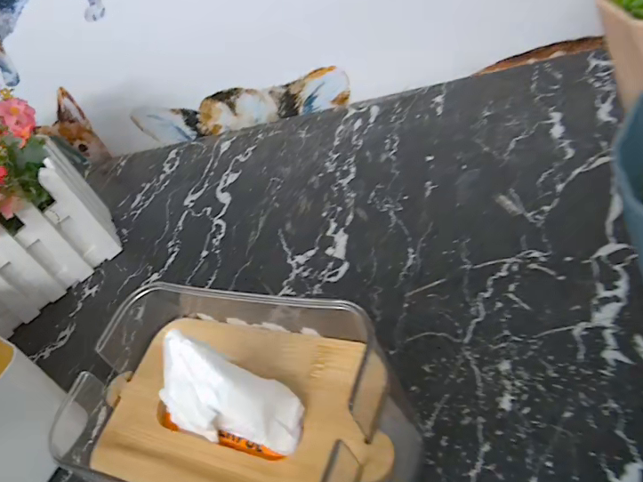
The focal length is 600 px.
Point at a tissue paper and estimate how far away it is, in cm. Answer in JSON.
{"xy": [213, 397], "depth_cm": 30.3}
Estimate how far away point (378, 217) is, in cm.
49.5
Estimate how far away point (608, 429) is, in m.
0.312
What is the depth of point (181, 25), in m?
0.671
